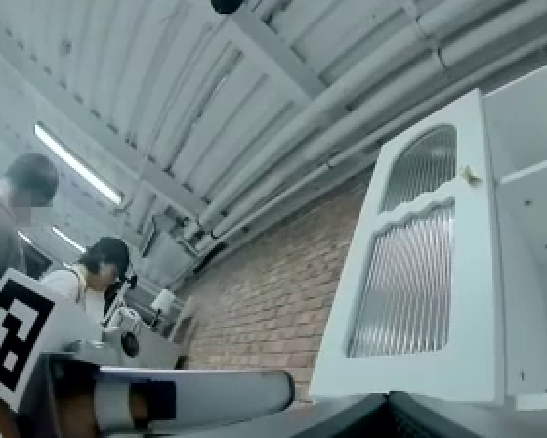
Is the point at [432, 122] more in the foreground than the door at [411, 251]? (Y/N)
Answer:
N.
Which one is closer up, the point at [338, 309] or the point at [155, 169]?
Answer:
Should be the point at [338, 309].
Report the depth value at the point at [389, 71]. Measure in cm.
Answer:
Depth: 130.0 centimetres.
